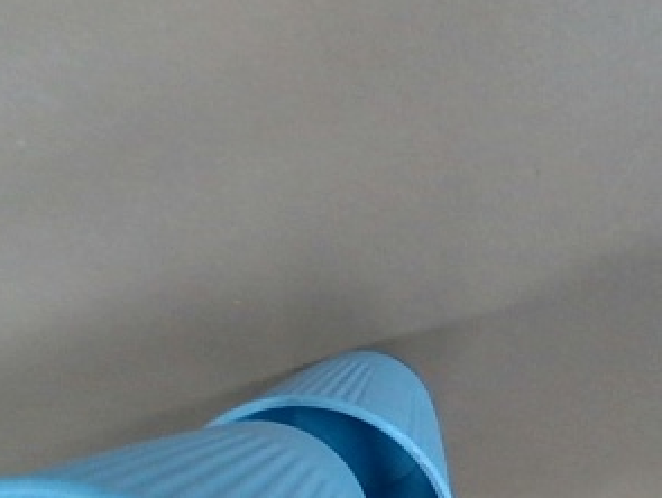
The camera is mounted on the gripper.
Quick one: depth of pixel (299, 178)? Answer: Around 32.9 cm.
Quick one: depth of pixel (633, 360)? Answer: Around 31.4 cm.
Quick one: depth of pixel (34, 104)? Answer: Around 34.5 cm.
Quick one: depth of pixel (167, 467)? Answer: Around 14.9 cm.
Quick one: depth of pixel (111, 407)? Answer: Around 35.6 cm.
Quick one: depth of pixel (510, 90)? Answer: Around 31.0 cm.
